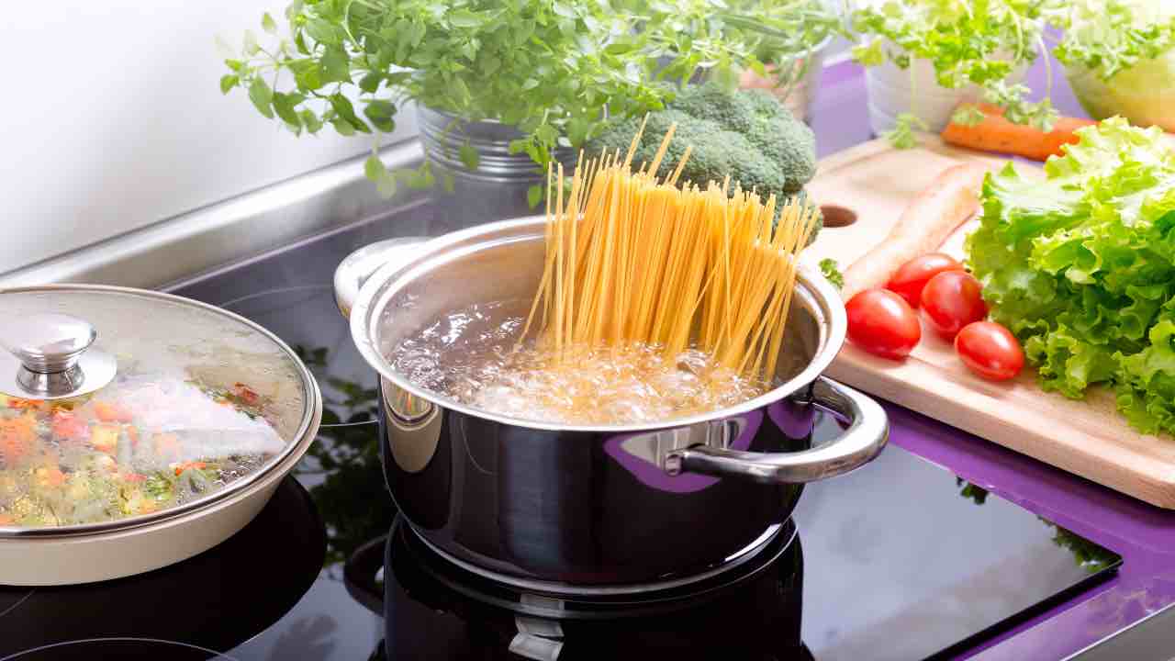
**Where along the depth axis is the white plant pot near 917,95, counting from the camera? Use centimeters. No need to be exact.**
Around 150 centimeters.

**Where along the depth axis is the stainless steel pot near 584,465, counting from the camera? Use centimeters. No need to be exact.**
Around 92 centimeters.

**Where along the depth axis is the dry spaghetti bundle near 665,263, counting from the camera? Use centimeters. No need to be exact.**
Around 106 centimeters.

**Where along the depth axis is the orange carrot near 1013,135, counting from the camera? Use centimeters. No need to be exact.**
Around 147 centimeters.

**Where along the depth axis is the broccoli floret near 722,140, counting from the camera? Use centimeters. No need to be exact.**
Around 123 centimeters.

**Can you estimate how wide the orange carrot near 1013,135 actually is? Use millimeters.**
Around 32 millimeters.

